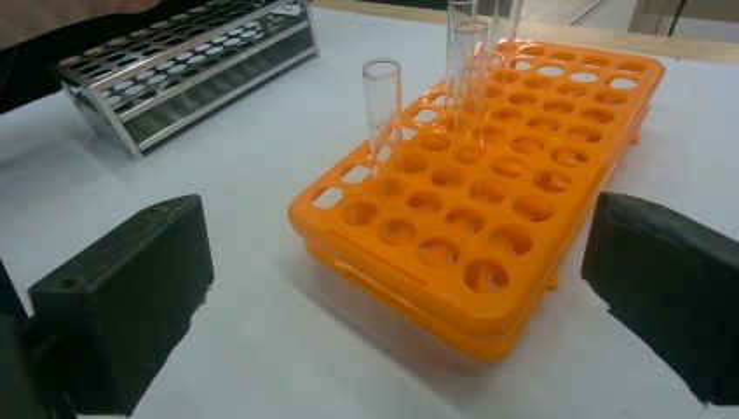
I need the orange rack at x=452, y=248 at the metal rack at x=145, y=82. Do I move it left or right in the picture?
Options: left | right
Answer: left
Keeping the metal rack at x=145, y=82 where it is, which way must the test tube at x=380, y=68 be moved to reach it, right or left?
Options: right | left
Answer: left
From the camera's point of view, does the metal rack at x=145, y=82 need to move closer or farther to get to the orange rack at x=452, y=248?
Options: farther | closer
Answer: closer
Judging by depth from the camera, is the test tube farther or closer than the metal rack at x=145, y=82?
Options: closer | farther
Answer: closer
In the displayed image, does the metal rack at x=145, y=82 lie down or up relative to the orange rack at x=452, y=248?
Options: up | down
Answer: up
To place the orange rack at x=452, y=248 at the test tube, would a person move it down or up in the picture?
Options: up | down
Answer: up
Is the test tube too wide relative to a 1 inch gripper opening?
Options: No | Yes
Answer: No
